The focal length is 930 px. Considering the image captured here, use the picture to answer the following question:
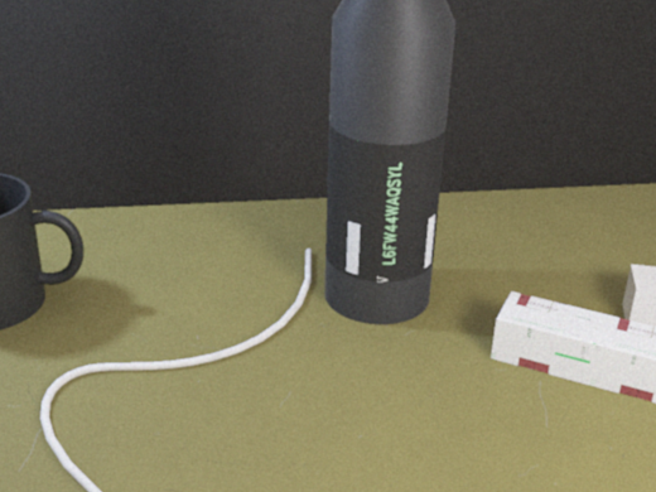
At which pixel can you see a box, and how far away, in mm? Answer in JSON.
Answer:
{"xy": [630, 358], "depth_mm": 655}

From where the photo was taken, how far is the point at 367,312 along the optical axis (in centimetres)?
73.6

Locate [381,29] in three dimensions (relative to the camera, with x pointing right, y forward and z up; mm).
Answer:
(36, 627, 146)

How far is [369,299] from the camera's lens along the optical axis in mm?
730

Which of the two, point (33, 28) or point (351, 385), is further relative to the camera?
point (33, 28)

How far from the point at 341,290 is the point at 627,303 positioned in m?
0.234

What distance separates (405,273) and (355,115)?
135mm

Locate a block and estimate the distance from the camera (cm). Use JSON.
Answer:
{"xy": [655, 297], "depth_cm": 72.4}

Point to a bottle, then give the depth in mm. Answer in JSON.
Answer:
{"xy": [387, 126], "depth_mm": 657}

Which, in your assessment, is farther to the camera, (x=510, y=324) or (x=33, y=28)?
(x=33, y=28)

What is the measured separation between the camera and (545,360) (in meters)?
0.685

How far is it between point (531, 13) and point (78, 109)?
1.933 ft

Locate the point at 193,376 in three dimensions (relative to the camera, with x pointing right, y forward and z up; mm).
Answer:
(-97, 677, -95)

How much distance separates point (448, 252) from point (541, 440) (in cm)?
25.4

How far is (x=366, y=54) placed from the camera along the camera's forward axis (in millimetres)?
637

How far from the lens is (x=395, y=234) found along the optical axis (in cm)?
70.1

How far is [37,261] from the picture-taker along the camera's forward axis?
0.736 m

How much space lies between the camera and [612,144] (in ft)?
4.303

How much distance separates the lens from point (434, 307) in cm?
76.5
